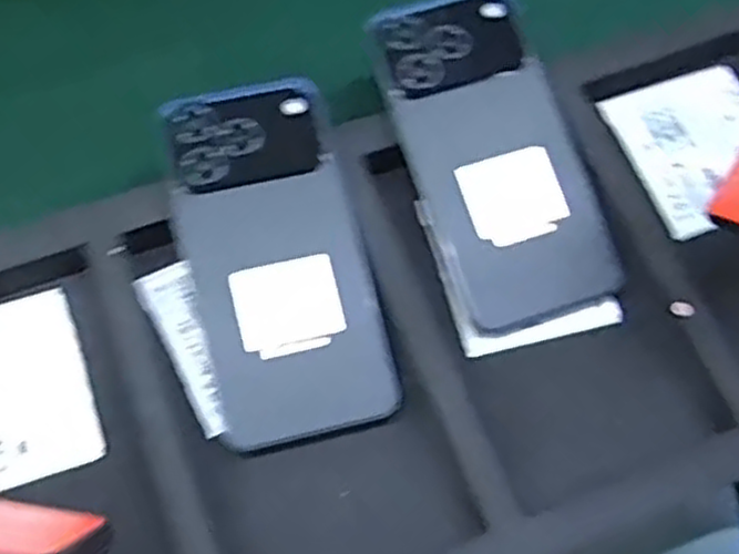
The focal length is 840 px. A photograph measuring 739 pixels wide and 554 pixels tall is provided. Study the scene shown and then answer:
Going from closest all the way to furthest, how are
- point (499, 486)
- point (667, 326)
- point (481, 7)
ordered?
point (499, 486)
point (667, 326)
point (481, 7)

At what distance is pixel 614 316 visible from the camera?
1.270ft

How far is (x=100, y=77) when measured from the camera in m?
0.461

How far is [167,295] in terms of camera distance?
0.387 metres

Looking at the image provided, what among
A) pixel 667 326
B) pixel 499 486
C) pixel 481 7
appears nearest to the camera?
pixel 499 486

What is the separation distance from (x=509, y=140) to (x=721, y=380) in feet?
0.474

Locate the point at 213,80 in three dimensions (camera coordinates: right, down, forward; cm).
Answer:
(-8.4, -10.4, 46.4)

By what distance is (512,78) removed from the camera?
409mm

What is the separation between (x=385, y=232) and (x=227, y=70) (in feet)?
0.490

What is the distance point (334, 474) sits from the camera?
1.144ft

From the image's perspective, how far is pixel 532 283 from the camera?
0.387 m

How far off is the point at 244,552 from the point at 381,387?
0.090m

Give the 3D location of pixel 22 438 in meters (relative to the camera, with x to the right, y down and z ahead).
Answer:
(-0.148, 0.070, 0.352)

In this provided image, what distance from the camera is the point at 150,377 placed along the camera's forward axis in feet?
1.153

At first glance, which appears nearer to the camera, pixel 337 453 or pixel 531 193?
pixel 337 453

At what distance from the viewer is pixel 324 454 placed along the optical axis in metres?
0.353

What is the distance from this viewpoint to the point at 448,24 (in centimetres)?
41.2

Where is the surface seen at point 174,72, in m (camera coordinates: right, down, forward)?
(-0.104, -0.107, 0.461)

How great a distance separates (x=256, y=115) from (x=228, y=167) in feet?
0.092

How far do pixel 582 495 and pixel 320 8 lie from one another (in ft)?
0.999

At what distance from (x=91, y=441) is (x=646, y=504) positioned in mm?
240

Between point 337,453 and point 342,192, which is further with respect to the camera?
point 342,192
